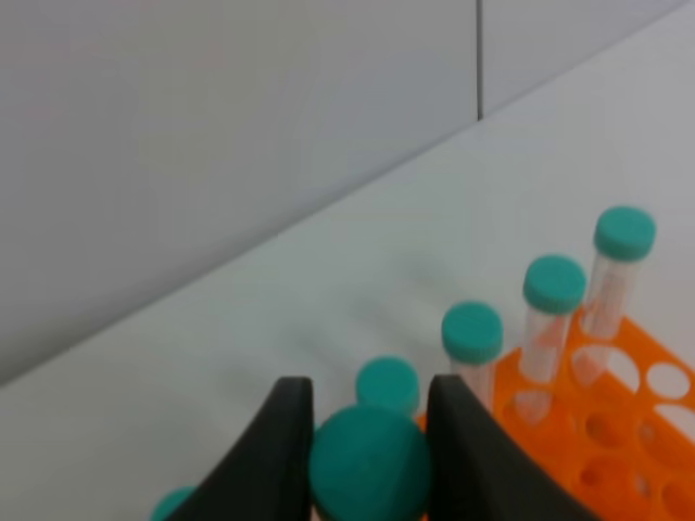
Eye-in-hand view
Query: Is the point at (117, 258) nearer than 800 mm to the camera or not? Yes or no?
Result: Yes.
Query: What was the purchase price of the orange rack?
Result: The photo cannot show this.
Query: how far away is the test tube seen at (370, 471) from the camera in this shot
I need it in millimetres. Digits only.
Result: 107
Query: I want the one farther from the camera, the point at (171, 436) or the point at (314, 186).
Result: point at (314, 186)
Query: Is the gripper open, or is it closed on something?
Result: Closed on a teal-capped object.
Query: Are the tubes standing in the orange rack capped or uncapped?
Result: The tubes in the rack are capped.
